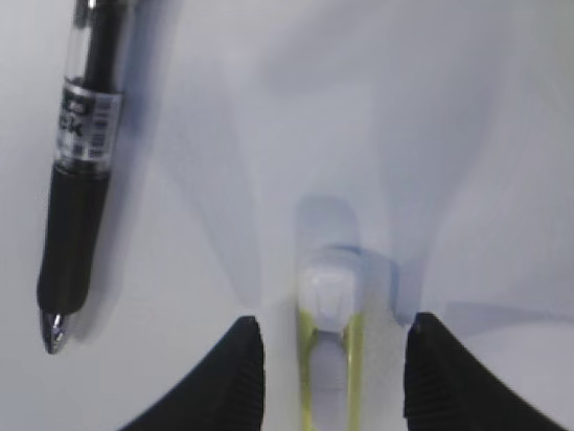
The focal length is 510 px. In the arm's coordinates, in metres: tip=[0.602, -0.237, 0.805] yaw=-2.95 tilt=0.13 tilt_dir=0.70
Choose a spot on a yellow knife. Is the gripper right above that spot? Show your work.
Yellow knife: at (331, 394)
Spot straight below the gripper: (331, 329)
Gap right in the picture ≈ 0.000 m
Gap up in the picture ≈ -0.015 m
Picture right, in the arm's axes = (cos(yaw), sin(yaw)) = (cos(-2.95), sin(-2.95)) = (-0.982, -0.190)
Picture up, in the arm's axes = (-sin(yaw), cos(yaw)) = (0.190, -0.982)
Move = gap right × picture right + gap up × picture up = 0.000 × (-0.982, -0.190) + (-0.015) × (0.190, -0.982) = (-0.003, 0.015) m
Target = tip + move = (0.602, -0.237) + (-0.003, 0.015) = (0.599, -0.222) m
Length of the move = √((-0.003)² + 0.015²) = 0.015 m
Lined up (within 0.02 m)? 0.015 < 0.02, so yes
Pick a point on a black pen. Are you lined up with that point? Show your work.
Black pen: at (78, 167)
Spot straight below the gripper: (331, 329)
Gap right in the picture ≈ -0.056 m
Gap up in the picture ≈ 0.037 m
Picture right, in the arm's axes = (cos(yaw), sin(yaw)) = (cos(-2.95), sin(-2.95)) = (-0.982, -0.190)
Picture up, in the arm's axes = (-sin(yaw), cos(yaw)) = (0.190, -0.982)
Move = gap right × picture right + gap up × picture up = -0.056 × (-0.982, -0.190) + 0.037 × (0.190, -0.982) = (0.062, -0.026) m
Target = tip + move = (0.602, -0.237) + (0.062, -0.026) = (0.664, -0.263) m
Length of the move = √(0.062² + (-0.026)²) = 0.067 m
Lined up (within 0.02 m)? 0.067 ≥ 0.02, so no
